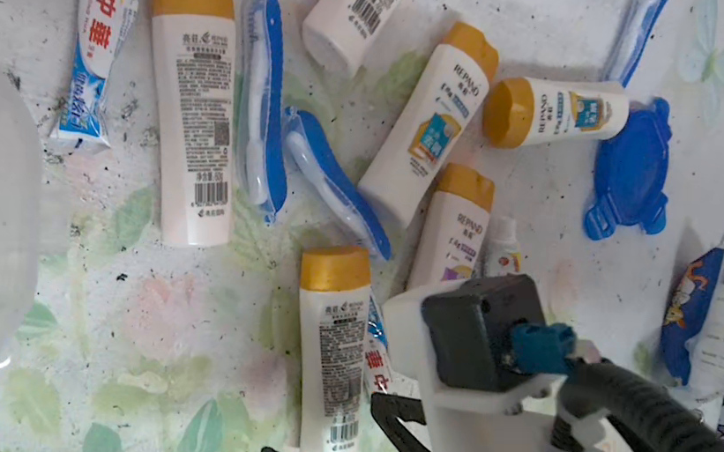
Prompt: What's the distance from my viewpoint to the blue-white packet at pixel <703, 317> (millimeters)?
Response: 606 mm

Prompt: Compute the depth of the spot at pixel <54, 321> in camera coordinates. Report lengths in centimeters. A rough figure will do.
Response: 25 cm

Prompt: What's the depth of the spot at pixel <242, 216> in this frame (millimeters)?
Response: 313 mm

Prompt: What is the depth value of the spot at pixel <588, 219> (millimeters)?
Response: 523 mm

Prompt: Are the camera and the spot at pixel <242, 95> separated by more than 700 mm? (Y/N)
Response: N

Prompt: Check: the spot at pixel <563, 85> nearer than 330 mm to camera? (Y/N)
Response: N

